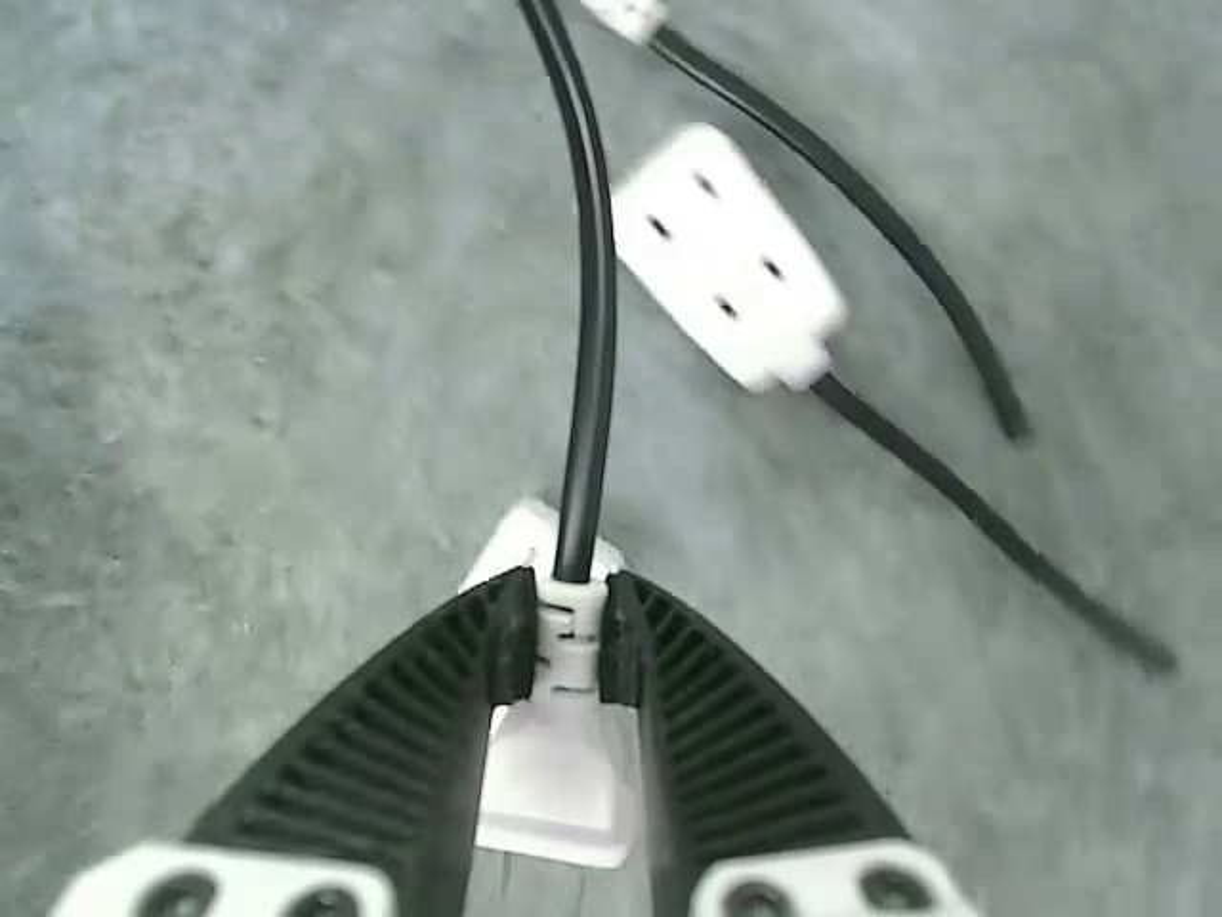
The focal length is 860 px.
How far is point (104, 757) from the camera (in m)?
0.212
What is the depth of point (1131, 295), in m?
0.200
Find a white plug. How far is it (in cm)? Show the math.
Location: (707, 237)
Opposite edges: (674, 320), (790, 218)
Span in the image = sqrt((790 - 674)^2 + (320 - 218)^2) = 154 px
Actual span ≈ 3.1 cm
Distance from the camera = focal length * actual span / span in the image = 860 * 3.1 / 154 = 17.3 cm
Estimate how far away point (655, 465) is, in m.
0.203
